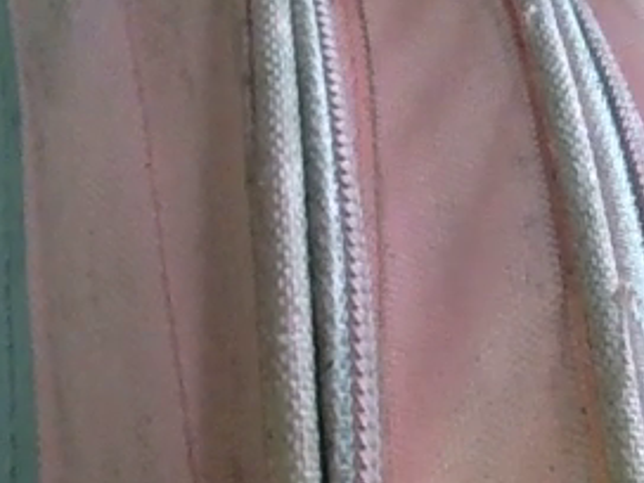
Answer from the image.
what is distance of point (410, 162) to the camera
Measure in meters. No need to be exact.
0.11 meters
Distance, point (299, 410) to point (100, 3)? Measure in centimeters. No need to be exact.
7 centimeters
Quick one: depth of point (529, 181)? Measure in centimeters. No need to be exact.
11 centimeters
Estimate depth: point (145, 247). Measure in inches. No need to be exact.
5 inches
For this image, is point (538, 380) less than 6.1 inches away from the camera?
Yes
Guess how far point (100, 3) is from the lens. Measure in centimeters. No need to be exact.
13 centimeters
